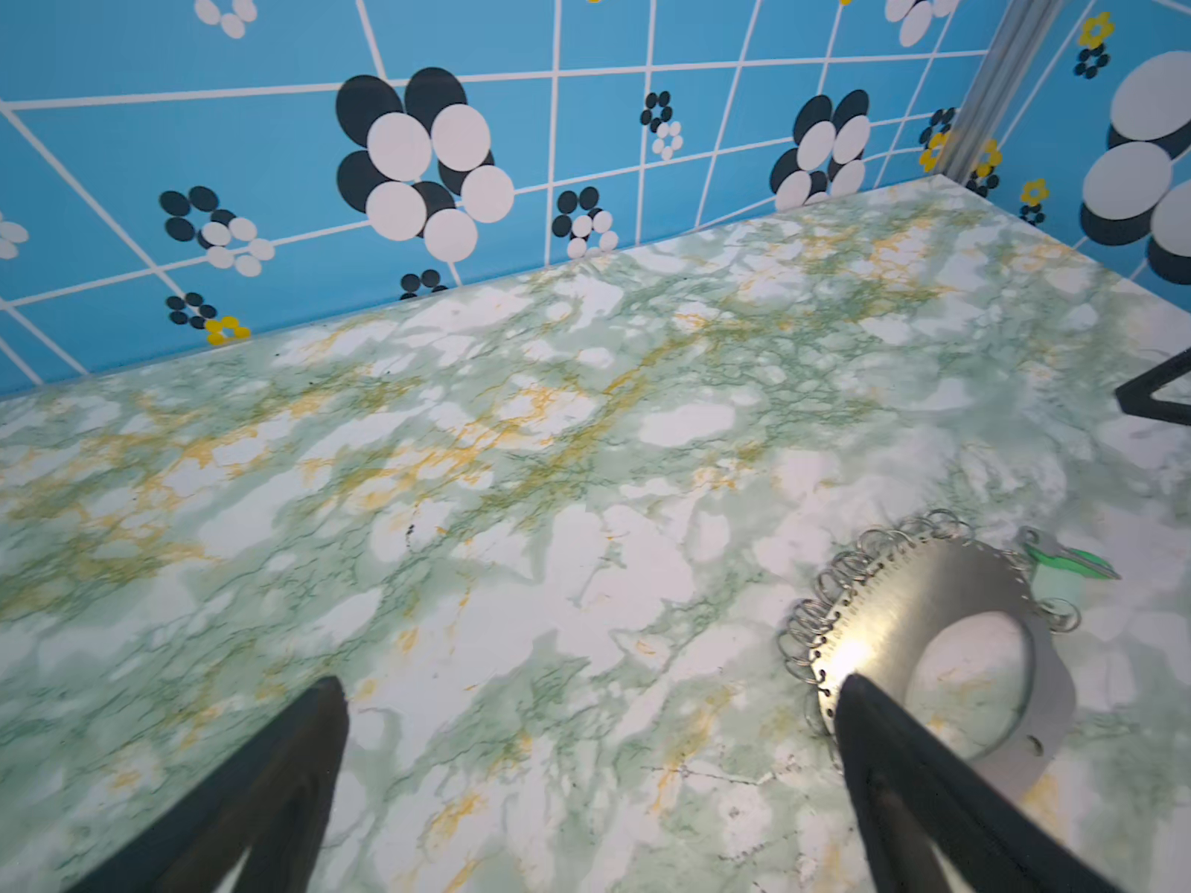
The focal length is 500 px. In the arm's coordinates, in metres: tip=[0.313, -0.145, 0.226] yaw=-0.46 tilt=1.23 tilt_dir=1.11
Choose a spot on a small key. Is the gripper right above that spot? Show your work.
Small key: pixel (1040, 544)
Spot straight below the gripper: (581, 838)
Error right in the image ≈ 0.322 m
Error up in the image ≈ 0.146 m
Image right, in the arm's axes = (cos(yaw), sin(yaw)) = (cos(-0.46), sin(-0.46)) = (0.896, -0.444)
Image up, in the arm's axes = (-sin(yaw), cos(yaw)) = (0.444, 0.896)
Move = error right * image right + error up * image up = 0.322 * (0.896, -0.444) + 0.146 * (0.444, 0.896) = (0.353, -0.012) m
Goal = tip + move = (0.313, -0.145) + (0.353, -0.012) = (0.666, -0.157) m
Length of the move = sqrt(0.353^2 + (-0.012)^2) = 0.353 m
Lined up (within 0.02 m)? 0.353 >= 0.02, so no
